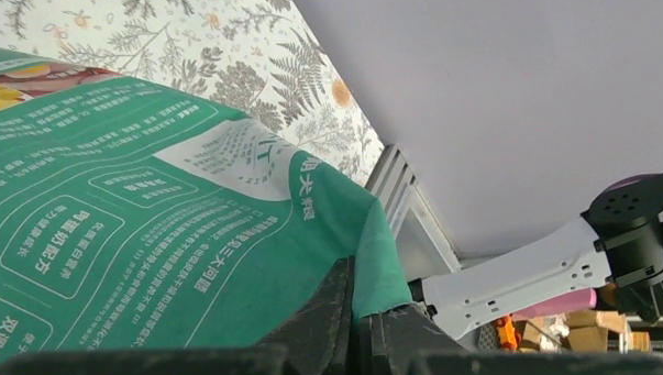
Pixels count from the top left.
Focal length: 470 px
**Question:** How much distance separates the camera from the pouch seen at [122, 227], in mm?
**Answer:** Approximately 171 mm.

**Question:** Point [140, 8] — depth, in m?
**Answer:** Looks like 0.496 m.

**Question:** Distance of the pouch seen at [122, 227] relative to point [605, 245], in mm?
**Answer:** I get 454 mm.

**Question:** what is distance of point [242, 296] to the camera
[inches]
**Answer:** Close to 5.9 in.

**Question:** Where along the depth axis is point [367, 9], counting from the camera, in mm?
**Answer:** Point [367, 9] sits about 671 mm away.

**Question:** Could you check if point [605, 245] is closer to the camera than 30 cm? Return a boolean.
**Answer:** false

